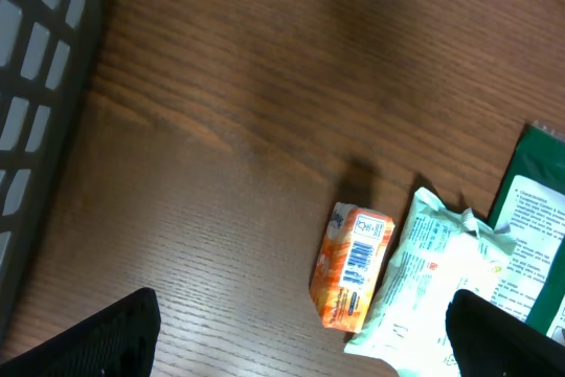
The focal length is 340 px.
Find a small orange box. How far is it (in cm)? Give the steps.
Pixel: (359, 229)
Opposite edges: (329, 326), (366, 210)
Apparent span = sqrt((366 - 329)^2 + (326 - 210)^2) = 122 px
Real span: about 7.4 cm
Depth = focal length * real span / apparent span = 340 * 7.4 / 122 = 20.6 cm
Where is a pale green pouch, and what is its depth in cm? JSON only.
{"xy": [450, 258], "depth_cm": 23.4}
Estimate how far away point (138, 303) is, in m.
0.085
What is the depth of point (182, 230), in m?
0.244
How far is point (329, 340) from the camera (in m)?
0.257
